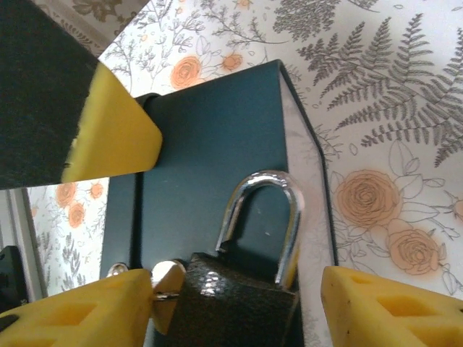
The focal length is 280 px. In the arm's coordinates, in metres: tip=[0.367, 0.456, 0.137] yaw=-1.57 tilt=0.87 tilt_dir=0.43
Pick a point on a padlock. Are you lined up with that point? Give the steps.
Padlock: at (227, 307)
Where the gripper would land, going straight down: (237, 280)
Gap right in the picture ~ 0.003 m
Gap up in the picture ~ -0.007 m
Picture right, in the arm's axes = (cos(yaw), sin(yaw)) = (cos(-1.57), sin(-1.57)) = (0.001, -1.000)
Picture up, in the arm's axes = (-sin(yaw), cos(yaw)) = (1.000, 0.001)
Move = gap right * picture right + gap up * picture up = 0.003 * (0.001, -1.000) + (-0.007) * (1.000, 0.001) = (-0.007, -0.003) m
Target = tip + move = (0.367, 0.456) + (-0.007, -0.003) = (0.360, 0.453) m
Length of the move = sqrt((-0.007)**2 + (-0.003)**2) = 0.008 m
Lined up (within 0.02 m)? 0.008 < 0.02, so yes
